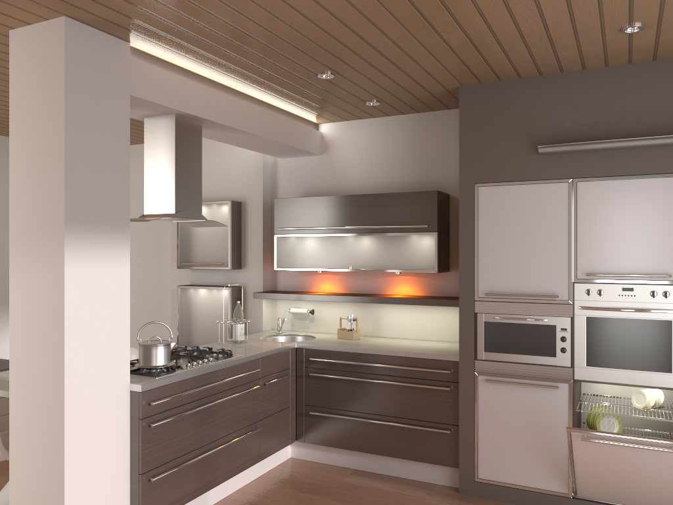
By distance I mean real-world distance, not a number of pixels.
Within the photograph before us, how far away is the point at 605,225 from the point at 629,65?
94cm

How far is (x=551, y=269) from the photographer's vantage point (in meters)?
3.61

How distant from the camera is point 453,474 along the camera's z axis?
3.96 m

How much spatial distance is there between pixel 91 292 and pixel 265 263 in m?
2.35

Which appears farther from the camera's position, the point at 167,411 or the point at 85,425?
the point at 167,411

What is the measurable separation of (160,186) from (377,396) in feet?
6.79

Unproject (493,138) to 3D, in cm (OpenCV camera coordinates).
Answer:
(101, -74, 376)

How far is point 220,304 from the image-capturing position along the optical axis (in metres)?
5.10

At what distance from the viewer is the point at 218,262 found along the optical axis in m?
5.10

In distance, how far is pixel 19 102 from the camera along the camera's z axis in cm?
286

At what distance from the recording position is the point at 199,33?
2930 mm

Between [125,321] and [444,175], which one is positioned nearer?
[125,321]

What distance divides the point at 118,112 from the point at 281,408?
93.4 inches

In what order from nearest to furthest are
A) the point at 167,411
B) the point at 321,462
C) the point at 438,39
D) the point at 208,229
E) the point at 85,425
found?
the point at 85,425 < the point at 438,39 < the point at 167,411 < the point at 321,462 < the point at 208,229

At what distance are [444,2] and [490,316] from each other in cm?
200

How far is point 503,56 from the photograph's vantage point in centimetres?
327

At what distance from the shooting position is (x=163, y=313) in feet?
19.0

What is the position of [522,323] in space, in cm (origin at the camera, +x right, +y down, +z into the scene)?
(118, 45, 368)

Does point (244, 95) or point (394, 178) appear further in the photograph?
point (394, 178)

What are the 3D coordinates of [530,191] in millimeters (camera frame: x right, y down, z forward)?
(1217, -386, 3665)

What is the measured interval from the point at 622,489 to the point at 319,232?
268 cm

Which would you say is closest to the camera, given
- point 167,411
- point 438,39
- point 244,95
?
point 438,39

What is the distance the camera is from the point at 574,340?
3561 millimetres
